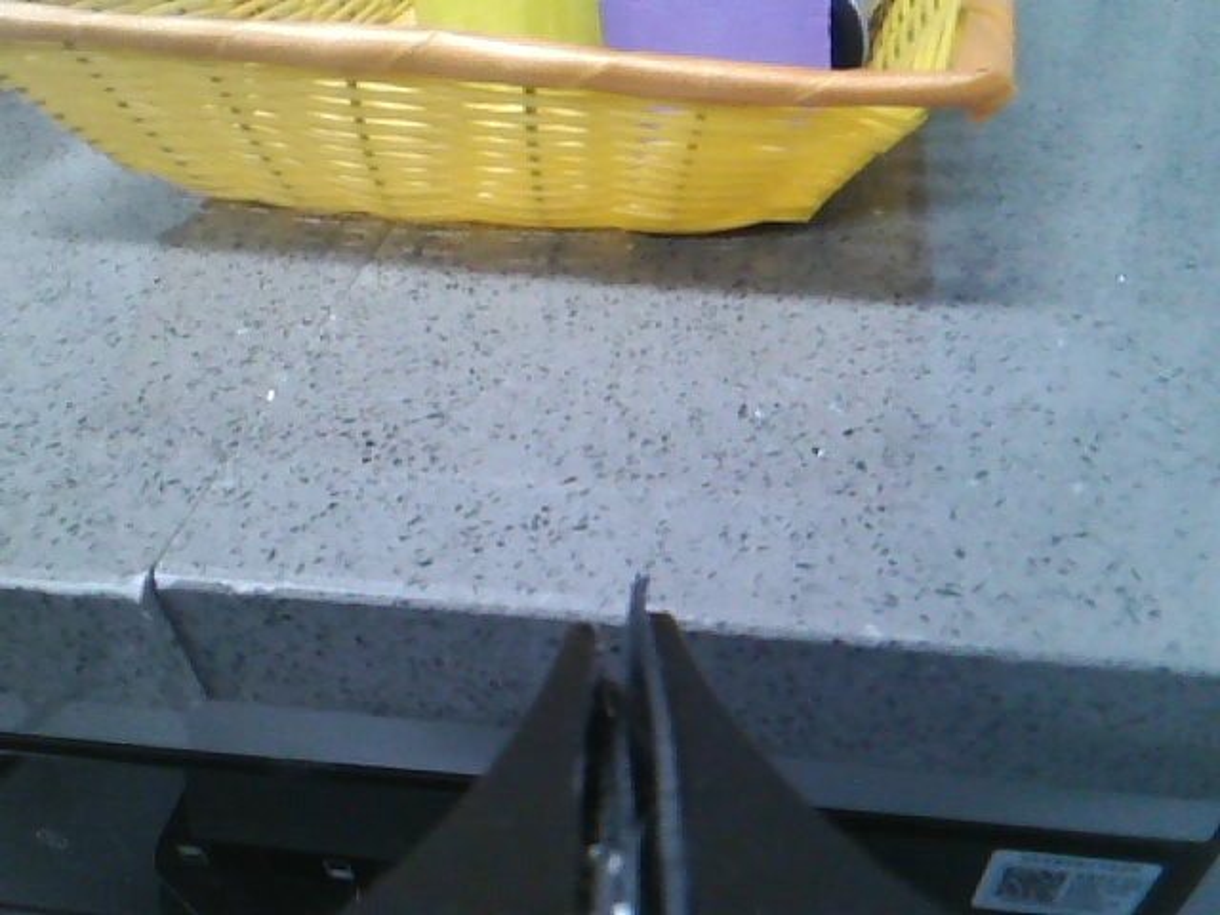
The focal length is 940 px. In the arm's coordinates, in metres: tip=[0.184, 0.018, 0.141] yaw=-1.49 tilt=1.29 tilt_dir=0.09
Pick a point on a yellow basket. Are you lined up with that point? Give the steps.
Yellow basket: pixel (477, 136)
Going straight down, the gripper lands at: (641, 851)
Gap right in the picture ≈ -0.035 m
Gap up in the picture ≈ 0.164 m
Picture right, in the arm's axes = (cos(yaw), sin(yaw)) = (cos(-1.49), sin(-1.49)) = (0.081, -0.997)
Picture up, in the arm's axes = (-sin(yaw), cos(yaw)) = (0.997, 0.081)
Move = gap right × picture right + gap up × picture up = -0.035 × (0.081, -0.997) + 0.164 × (0.997, 0.081) = (0.161, 0.048) m
New position = tip + move = (0.184, 0.018) + (0.161, 0.048) = (0.345, 0.066) m
Length of the move = √(0.161² + 0.048²) = 0.168 m
Lined up (within 0.02 m)? 0.168 ≥ 0.02, so no
